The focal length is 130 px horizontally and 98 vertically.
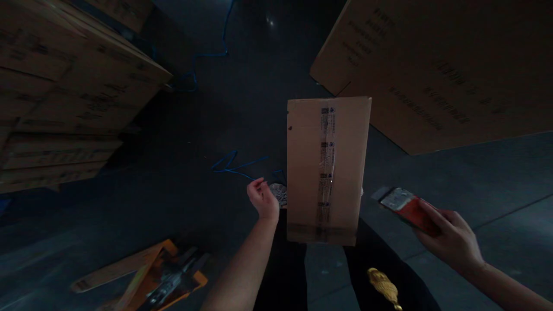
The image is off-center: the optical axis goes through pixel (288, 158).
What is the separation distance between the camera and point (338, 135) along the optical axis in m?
0.40

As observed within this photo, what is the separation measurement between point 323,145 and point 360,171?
156 millimetres

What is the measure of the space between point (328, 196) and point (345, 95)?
2.312ft

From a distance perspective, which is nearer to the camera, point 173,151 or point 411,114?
point 411,114

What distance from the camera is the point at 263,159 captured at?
99.2 centimetres

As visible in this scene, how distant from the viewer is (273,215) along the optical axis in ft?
1.17

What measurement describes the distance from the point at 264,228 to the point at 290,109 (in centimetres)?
44.6

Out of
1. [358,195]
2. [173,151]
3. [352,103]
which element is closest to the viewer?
[352,103]

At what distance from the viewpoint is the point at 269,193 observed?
372mm

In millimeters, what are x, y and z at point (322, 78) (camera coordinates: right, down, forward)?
(184, -584, 736)

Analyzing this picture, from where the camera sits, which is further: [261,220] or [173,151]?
[173,151]

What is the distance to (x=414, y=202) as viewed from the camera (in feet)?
0.94

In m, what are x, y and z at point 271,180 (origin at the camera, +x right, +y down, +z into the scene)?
(-0.119, 0.208, 0.939)

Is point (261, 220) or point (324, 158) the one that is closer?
point (261, 220)

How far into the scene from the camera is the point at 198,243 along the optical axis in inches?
44.32

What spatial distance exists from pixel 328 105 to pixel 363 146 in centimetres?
18.8

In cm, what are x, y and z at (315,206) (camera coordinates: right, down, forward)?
(8.9, 21.5, 44.7)

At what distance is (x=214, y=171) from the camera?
1.03 m

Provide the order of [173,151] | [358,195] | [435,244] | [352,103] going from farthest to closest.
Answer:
[173,151] > [358,195] > [352,103] > [435,244]

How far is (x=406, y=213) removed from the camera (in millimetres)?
287

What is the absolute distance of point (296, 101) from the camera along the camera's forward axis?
0.40 m

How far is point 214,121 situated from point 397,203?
1.33 metres

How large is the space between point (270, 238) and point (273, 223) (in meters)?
0.04
